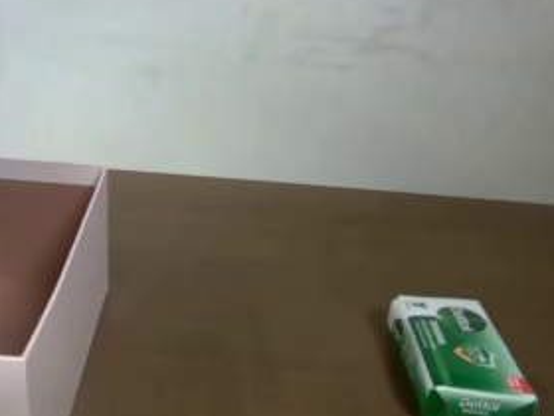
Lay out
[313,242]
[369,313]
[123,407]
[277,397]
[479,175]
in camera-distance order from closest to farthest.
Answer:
1. [123,407]
2. [277,397]
3. [369,313]
4. [313,242]
5. [479,175]

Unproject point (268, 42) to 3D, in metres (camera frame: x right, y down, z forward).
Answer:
(-0.011, -0.144, 0.581)

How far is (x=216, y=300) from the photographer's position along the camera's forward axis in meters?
0.442

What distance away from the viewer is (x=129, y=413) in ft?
1.091

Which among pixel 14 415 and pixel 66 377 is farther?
pixel 66 377

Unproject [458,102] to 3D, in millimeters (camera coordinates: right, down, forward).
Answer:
(154, -92, 615)

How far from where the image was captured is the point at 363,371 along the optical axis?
0.394 m

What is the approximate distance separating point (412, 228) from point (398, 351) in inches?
7.79

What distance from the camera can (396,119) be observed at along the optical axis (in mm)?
619

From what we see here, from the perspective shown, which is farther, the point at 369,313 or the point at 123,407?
the point at 369,313

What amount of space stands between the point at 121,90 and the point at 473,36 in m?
0.307

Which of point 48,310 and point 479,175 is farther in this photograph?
point 479,175

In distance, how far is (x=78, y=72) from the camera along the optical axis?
1.906ft

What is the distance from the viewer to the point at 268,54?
1.922 ft

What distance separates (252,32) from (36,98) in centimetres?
21.1

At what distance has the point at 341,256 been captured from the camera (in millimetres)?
521

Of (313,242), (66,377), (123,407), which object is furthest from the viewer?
(313,242)

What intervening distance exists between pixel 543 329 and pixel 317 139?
257mm

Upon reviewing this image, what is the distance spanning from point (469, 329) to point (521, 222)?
246 mm

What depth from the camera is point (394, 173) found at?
643mm

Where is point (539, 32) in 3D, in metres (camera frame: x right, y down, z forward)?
(0.211, -0.143, 0.591)

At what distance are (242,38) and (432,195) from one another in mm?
233

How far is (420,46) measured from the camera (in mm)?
591
